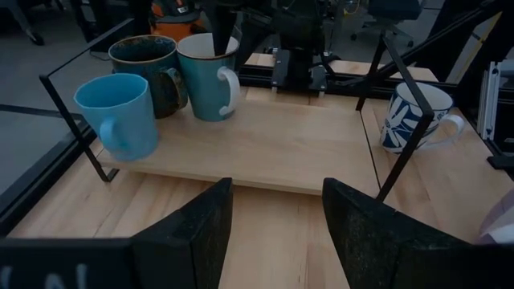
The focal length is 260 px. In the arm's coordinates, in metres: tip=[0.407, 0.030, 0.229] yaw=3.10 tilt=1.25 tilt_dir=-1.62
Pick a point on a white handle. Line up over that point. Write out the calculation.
White handle: at (226, 73)
Spot straight below the gripper: below the picture
Offset right in the picture ≈ -0.057 m
Offset up in the picture ≈ 0.277 m
Picture right, in the arm's axes = (cos(yaw), sin(yaw)) = (cos(3.10), sin(3.10)) = (-0.999, 0.042)
Picture up, in the arm's axes = (-sin(yaw), cos(yaw)) = (-0.042, -0.999)
Move = offset right * picture right + offset up * picture up = -0.057 * (-0.999, 0.042) + 0.277 * (-0.042, -0.999) = (0.045, -0.279) m
New position = tip + move = (0.407, 0.030) + (0.045, -0.279) = (0.452, -0.249) m
Distance to move = sqrt(0.045^2 + (-0.279)^2) = 0.283 m
Lined up before moving (within 0.02 m)? 0.283 >= 0.02, so no
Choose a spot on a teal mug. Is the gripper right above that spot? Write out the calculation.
Teal mug: at (210, 75)
Spot straight below the gripper: below the picture
Offset right in the picture ≈ -0.081 m
Offset up in the picture ≈ 0.283 m
Picture right, in the arm's axes = (cos(yaw), sin(yaw)) = (cos(3.10), sin(3.10)) = (-0.999, 0.042)
Picture up, in the arm's axes = (-sin(yaw), cos(yaw)) = (-0.042, -0.999)
Move = offset right * picture right + offset up * picture up = -0.081 * (-0.999, 0.042) + 0.283 * (-0.042, -0.999) = (0.069, -0.286) m
New position = tip + move = (0.407, 0.030) + (0.069, -0.286) = (0.476, -0.256) m
Distance to move = sqrt(0.069^2 + (-0.286)^2) = 0.294 m
Lined up (within 0.02 m)? 0.294 >= 0.02, so no
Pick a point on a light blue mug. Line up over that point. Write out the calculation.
Light blue mug: at (113, 99)
Spot straight below the gripper: below the picture
Offset right in the picture ≈ -0.214 m
Offset up in the picture ≈ 0.250 m
Picture right, in the arm's axes = (cos(yaw), sin(yaw)) = (cos(3.10), sin(3.10)) = (-0.999, 0.042)
Picture up, in the arm's axes = (-sin(yaw), cos(yaw)) = (-0.042, -0.999)
Move = offset right * picture right + offset up * picture up = -0.214 * (-0.999, 0.042) + 0.250 * (-0.042, -0.999) = (0.203, -0.259) m
New position = tip + move = (0.407, 0.030) + (0.203, -0.259) = (0.610, -0.229) m
Distance to move = sqrt(0.203^2 + (-0.259)^2) = 0.329 m
Lined up before moving (within 0.02 m)? 0.329 >= 0.02, so no
